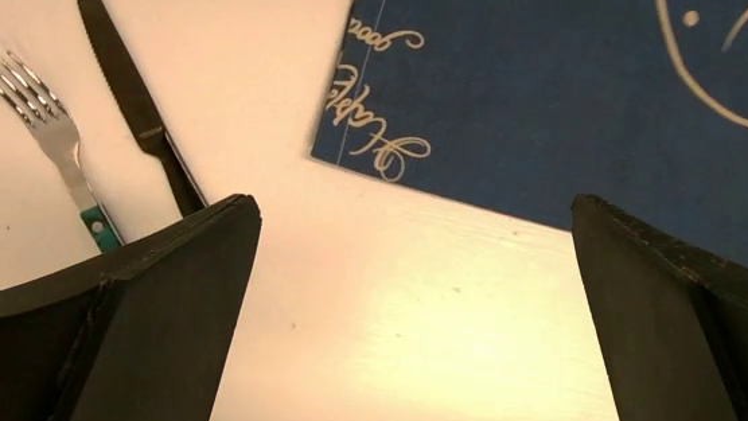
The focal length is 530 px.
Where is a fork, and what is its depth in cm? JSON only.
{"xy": [49, 123], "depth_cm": 31.5}
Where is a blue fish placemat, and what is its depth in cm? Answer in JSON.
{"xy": [608, 6], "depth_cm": 36.6}
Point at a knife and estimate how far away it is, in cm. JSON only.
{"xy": [127, 85], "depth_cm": 31.9}
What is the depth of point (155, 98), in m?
0.32
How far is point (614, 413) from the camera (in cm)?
39.5
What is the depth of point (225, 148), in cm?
33.3
